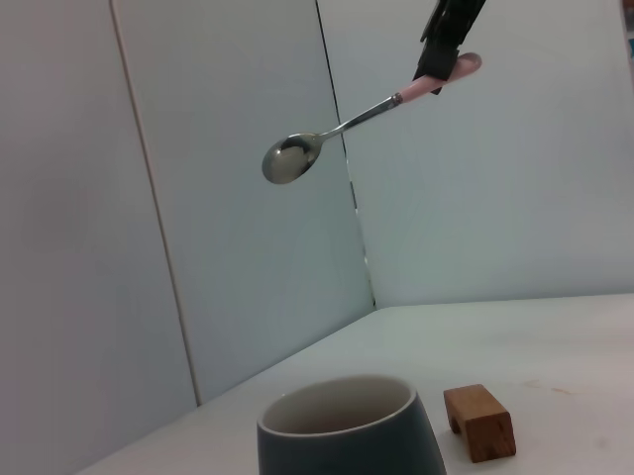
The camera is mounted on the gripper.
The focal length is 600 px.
3D dist pixel (203, 136) to pixel (561, 168): 0.44 meters
depth at pixel (581, 32): 0.71 meters
distance from camera to pixel (605, 373): 0.50 meters
